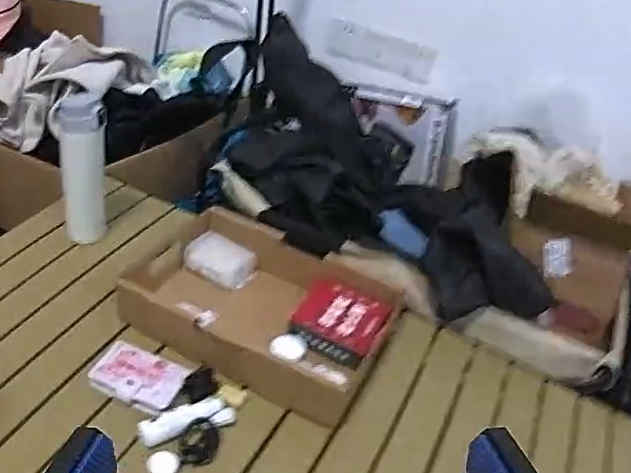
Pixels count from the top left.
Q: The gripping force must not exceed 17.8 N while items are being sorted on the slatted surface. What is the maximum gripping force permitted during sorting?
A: The maximum permitted gripping force is 17.8 N.
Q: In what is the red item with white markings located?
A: In the shallow open-topped box
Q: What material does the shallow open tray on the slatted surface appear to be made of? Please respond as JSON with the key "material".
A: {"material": "cardboard"}
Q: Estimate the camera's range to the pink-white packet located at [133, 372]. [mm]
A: ~619 millimetres
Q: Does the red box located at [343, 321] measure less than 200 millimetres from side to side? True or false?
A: true
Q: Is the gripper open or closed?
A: The gripper is open
